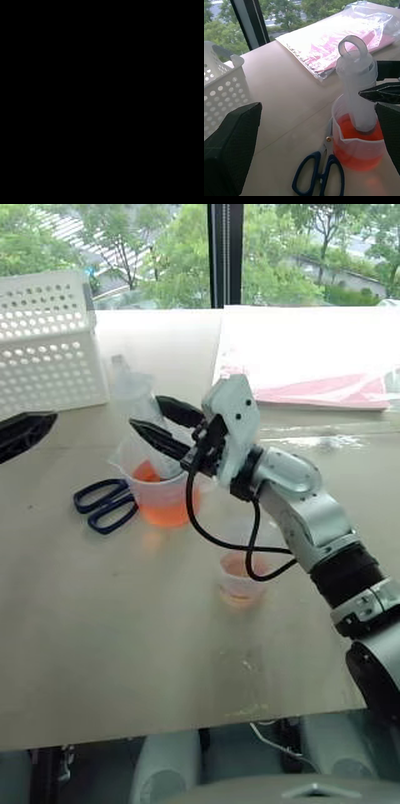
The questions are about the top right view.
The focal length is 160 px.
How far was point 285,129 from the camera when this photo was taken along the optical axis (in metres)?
0.328

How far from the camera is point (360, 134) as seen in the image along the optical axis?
228 millimetres

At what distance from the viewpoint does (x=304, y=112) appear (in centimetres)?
35.7

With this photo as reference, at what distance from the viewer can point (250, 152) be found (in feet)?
0.253

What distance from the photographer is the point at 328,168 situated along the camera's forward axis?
251mm

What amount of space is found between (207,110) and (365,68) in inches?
9.50

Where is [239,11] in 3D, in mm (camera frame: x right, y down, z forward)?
(-296, -409, 765)

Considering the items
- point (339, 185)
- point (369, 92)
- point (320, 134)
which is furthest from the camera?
point (320, 134)

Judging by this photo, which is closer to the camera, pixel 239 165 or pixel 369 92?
pixel 239 165

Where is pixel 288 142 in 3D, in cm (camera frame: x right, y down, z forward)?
(-2.5, 8.3, 30.4)

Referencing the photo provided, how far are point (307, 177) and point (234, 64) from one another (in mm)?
226

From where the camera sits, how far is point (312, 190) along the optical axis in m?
0.233

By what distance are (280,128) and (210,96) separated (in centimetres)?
14.2

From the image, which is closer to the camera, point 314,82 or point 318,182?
point 318,182

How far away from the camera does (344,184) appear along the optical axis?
23.6 centimetres

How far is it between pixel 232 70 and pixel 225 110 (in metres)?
0.076

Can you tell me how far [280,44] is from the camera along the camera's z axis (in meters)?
0.604

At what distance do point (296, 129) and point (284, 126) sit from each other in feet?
0.092

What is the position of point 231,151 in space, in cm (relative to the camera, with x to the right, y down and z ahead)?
(-2.7, 2.0, 6.1)

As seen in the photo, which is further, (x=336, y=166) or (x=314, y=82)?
(x=314, y=82)

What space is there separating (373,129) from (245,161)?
0.643 feet

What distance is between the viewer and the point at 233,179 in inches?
2.46

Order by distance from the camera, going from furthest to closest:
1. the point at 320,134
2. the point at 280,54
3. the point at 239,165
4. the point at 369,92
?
the point at 280,54
the point at 320,134
the point at 369,92
the point at 239,165
